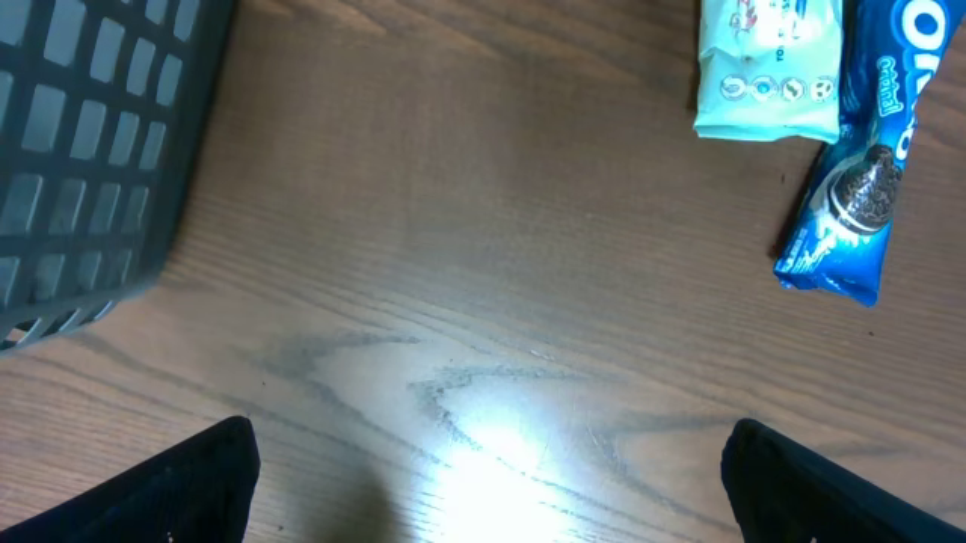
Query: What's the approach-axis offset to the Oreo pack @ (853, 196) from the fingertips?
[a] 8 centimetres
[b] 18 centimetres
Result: [b] 18 centimetres
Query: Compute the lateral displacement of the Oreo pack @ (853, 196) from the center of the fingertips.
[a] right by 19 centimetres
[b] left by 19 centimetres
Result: [a] right by 19 centimetres
